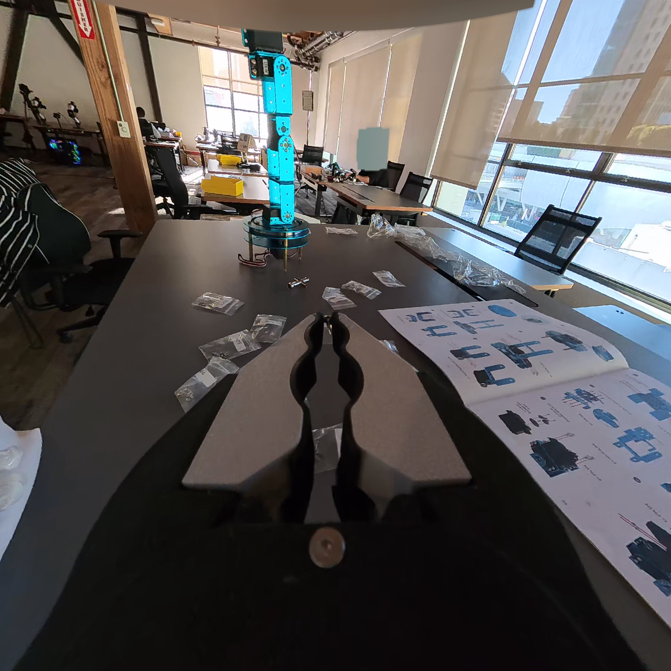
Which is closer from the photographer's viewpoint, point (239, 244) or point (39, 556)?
point (39, 556)

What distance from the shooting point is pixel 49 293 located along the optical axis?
1.498 meters

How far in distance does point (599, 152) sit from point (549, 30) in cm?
151.6

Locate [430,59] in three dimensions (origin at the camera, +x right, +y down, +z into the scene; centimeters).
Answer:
(143.7, -420.5, 461.6)

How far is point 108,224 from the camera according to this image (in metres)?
3.786

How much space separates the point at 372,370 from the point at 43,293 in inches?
83.63

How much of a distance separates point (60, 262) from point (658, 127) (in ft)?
14.773

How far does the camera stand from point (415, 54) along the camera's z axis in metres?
5.001

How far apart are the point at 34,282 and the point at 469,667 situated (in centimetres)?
213.1

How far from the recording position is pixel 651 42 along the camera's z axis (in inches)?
101.62

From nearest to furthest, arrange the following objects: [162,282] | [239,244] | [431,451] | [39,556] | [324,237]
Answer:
[431,451]
[39,556]
[162,282]
[239,244]
[324,237]

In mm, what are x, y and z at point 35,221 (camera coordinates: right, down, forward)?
(-1447, -549, 1420)

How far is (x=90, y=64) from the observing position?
2.544m

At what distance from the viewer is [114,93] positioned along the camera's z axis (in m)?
2.679

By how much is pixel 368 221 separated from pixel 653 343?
232.5 centimetres

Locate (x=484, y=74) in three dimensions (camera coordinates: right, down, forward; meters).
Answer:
(1.924, -3.374, 3.923)

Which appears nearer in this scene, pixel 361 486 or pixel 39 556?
pixel 361 486

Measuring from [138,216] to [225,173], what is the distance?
42.27 inches

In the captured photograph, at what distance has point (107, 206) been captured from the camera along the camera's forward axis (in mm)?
4423

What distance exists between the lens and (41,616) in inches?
5.79

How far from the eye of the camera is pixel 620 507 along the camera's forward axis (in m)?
0.236

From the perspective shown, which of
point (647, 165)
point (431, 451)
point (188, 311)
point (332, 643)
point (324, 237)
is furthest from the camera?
point (647, 165)

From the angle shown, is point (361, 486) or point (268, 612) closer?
point (268, 612)
